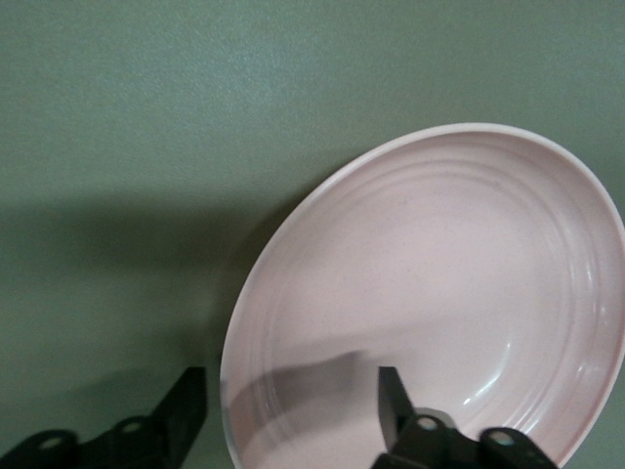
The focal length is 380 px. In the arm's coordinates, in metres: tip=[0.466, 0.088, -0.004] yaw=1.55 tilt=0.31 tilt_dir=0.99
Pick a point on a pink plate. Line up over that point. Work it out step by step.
Pink plate: at (456, 259)
Going straight down, the gripper lands at: (291, 381)
Gap right in the picture: about 0.078 m
Gap up in the picture: about 0.048 m
Picture right, in the arm's axes = (cos(yaw), sin(yaw)) = (cos(1.55), sin(1.55)) = (0.021, 1.000)
Picture up, in the arm's axes = (-sin(yaw), cos(yaw)) = (-1.000, 0.021)
Move = gap right * picture right + gap up * picture up = 0.078 * (0.021, 1.000) + 0.048 * (-1.000, 0.021) = (-0.046, 0.079) m
New position = tip + move = (0.466, 0.088) + (-0.046, 0.079) = (0.420, 0.167) m
Distance to move = sqrt((-0.046)^2 + 0.079^2) = 0.091 m
Lined up before moving (within 0.02 m)? 0.091 >= 0.02, so no
